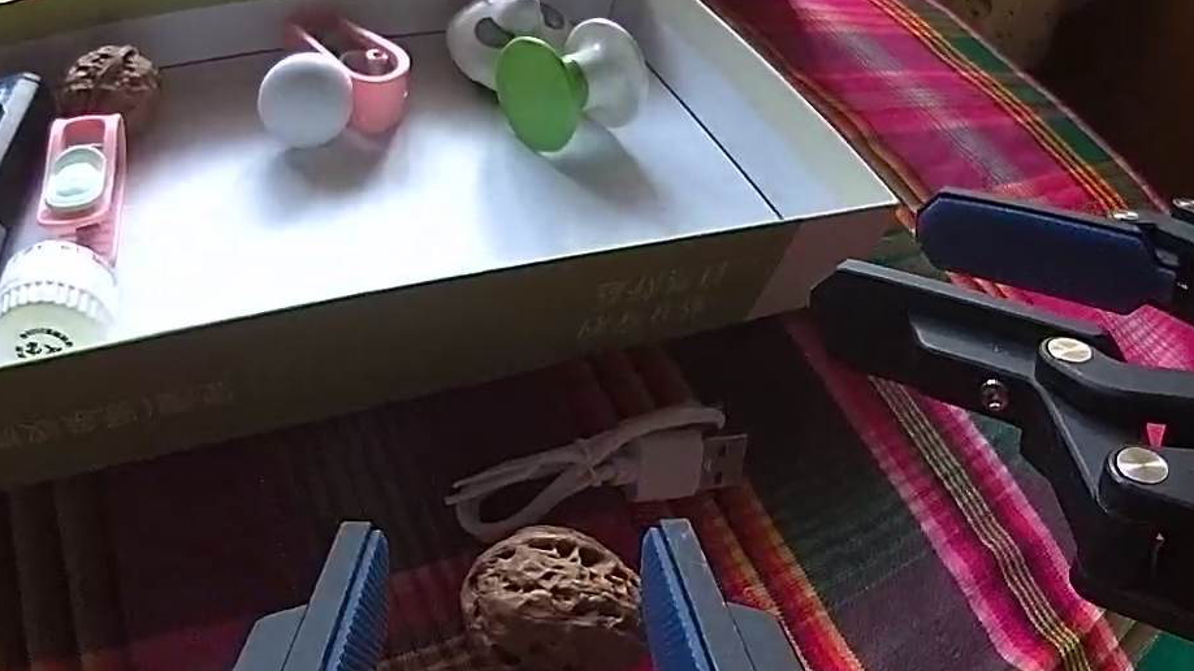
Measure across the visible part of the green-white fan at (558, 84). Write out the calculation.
True span ≈ 4.2 cm
Edges: (503, 107), (640, 52)
Apparent span = √((640 - 503)² + (107 - 52)²) = 148 px
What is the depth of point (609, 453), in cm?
15.3
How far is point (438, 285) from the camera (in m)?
0.138
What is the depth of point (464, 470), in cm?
15.8
